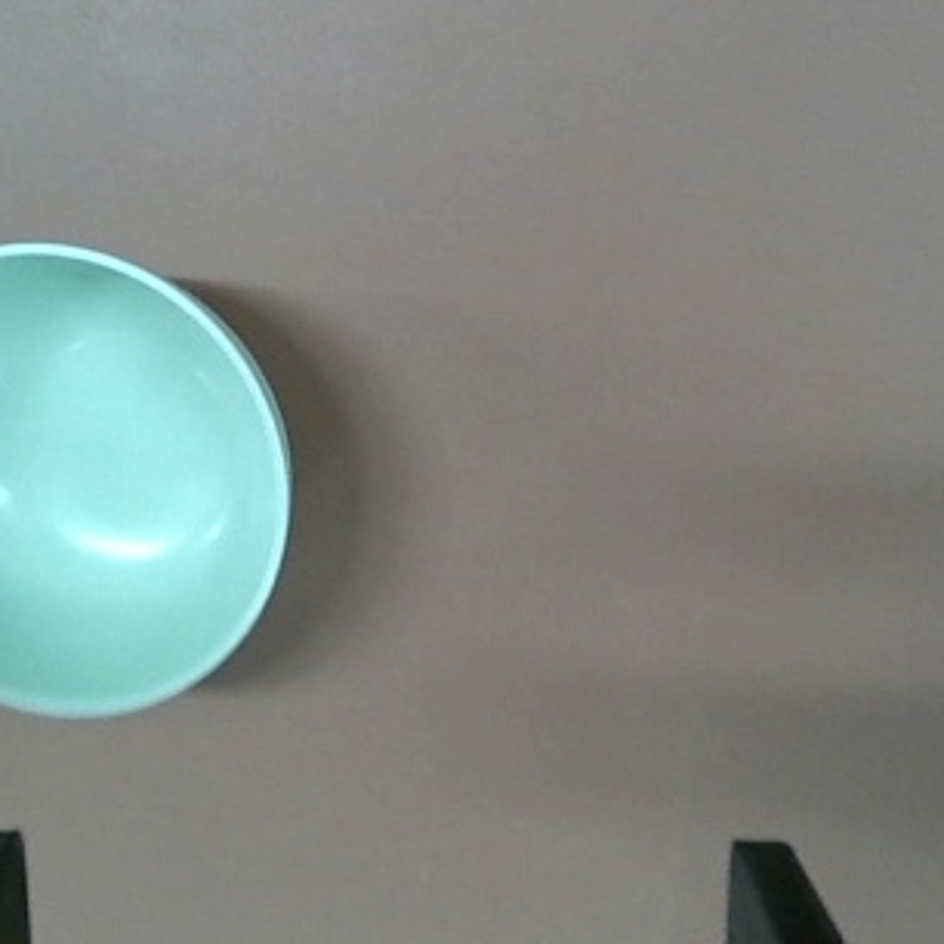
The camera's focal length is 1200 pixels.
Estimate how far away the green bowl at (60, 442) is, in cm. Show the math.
Real size ~ 13.4 cm
Edges: (57, 248), (57, 714)
Size in the image = 714 - 248 = 466 px
Distance from the camera = focal length * real size / size in the image = 1200 * 13.4 / 466 = 34.5 cm
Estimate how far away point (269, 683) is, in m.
0.394
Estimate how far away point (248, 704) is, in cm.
39.7
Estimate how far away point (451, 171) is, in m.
0.356
